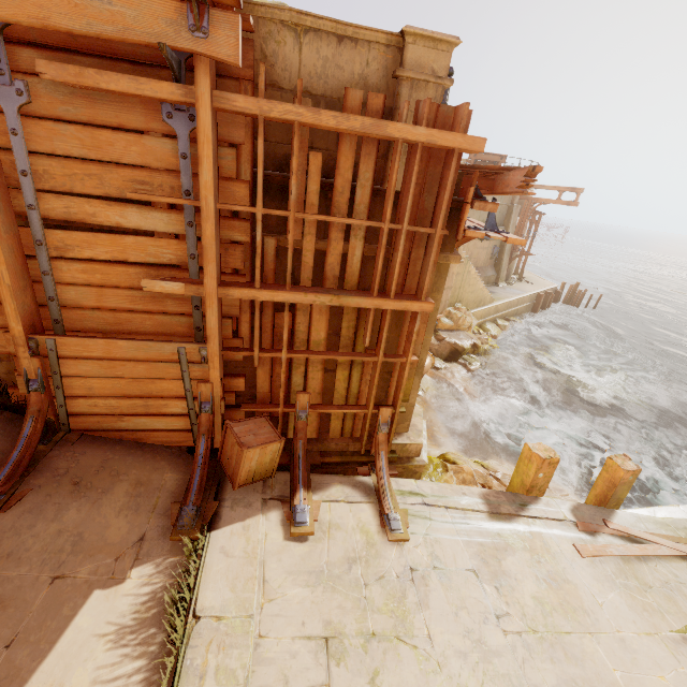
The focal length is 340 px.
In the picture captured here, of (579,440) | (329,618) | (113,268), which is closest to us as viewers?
(329,618)

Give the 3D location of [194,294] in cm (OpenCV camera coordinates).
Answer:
(-170, -56, 392)

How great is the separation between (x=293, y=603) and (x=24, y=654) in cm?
208

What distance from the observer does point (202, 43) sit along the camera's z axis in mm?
2848

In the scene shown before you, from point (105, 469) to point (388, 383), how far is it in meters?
3.82

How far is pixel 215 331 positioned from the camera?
4.07m

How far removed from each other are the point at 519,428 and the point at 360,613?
10.6 m

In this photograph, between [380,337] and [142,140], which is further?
[380,337]

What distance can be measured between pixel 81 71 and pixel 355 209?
276 centimetres

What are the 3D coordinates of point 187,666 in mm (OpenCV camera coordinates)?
(-1243, 2568, 2734)

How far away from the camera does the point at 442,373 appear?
1370cm

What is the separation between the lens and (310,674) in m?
2.95

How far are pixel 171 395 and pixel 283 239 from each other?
243 centimetres

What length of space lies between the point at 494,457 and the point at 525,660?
6691 mm

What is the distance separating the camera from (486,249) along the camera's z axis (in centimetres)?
2233

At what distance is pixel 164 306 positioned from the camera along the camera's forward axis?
4.16 metres

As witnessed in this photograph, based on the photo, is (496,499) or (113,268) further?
(496,499)

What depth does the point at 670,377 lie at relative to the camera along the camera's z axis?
19203 mm

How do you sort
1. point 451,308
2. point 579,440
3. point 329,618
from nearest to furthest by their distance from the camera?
point 329,618 < point 579,440 < point 451,308

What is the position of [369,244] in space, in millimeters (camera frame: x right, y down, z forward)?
(334, -1262, 4367)

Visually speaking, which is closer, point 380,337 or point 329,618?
point 329,618

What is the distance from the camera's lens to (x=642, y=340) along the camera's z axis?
81.1ft

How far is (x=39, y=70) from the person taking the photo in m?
2.93
